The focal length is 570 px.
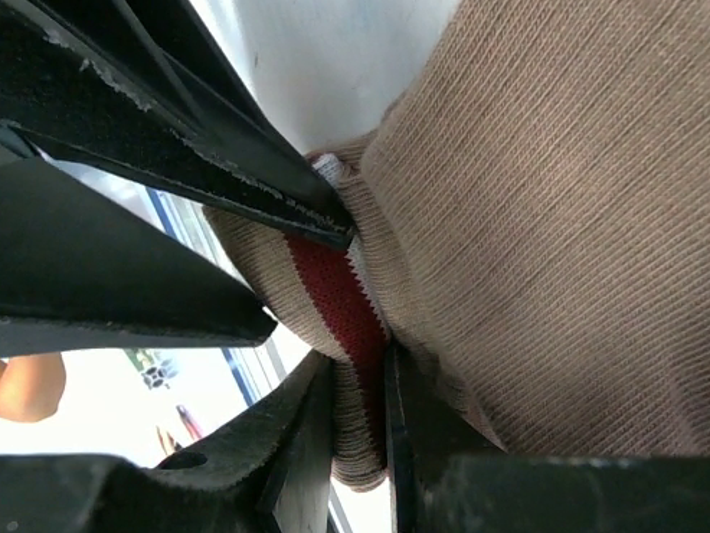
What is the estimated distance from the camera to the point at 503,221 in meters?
0.090

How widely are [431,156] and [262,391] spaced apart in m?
0.244

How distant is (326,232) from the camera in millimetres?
117

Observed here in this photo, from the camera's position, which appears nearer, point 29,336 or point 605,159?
point 605,159

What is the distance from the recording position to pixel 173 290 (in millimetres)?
124

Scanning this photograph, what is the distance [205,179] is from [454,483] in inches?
2.79

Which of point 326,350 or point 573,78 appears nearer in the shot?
point 573,78

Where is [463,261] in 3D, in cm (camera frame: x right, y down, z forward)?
(1.9, -0.1, 10.0)

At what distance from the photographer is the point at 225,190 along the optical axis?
0.099m

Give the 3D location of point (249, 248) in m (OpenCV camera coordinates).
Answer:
(-0.024, -0.004, 0.130)

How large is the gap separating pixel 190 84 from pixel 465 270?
6.3 centimetres

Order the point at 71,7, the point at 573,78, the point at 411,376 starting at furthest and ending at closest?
the point at 411,376, the point at 71,7, the point at 573,78

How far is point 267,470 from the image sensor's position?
74 mm

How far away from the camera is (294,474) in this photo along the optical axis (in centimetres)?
8.9

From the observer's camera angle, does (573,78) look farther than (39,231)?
No

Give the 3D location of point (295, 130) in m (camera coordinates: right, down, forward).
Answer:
(-0.015, -0.034, 0.146)

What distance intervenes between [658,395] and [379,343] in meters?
0.063

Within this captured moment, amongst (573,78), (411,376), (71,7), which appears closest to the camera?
(573,78)

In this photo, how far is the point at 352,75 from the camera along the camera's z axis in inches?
4.53

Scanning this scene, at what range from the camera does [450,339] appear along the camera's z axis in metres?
0.111

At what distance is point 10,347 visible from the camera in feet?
0.334

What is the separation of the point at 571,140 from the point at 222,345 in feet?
0.278

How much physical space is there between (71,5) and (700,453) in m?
0.119
